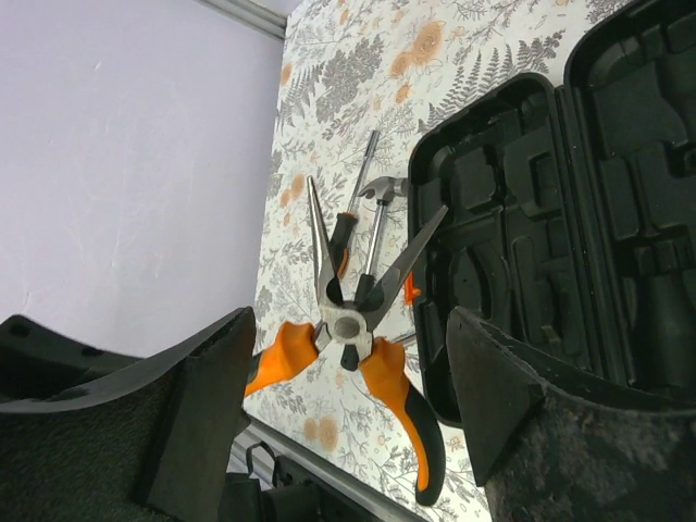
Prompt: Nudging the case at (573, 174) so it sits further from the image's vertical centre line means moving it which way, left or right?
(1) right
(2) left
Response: 1

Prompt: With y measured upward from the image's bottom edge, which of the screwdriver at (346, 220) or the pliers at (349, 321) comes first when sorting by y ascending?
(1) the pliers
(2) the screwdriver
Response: 1

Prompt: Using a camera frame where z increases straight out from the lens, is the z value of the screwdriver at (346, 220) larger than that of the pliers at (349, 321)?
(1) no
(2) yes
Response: 2

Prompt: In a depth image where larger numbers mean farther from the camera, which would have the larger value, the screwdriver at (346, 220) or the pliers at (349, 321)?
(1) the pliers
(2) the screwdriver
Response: 2

